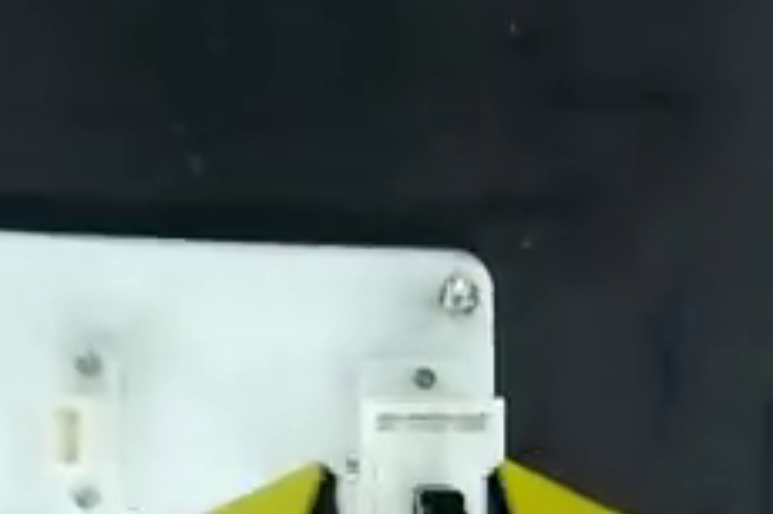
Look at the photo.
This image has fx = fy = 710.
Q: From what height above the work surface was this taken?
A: It's 16.8 cm up.
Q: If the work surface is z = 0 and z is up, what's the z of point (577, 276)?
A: It's 0.0 cm up.
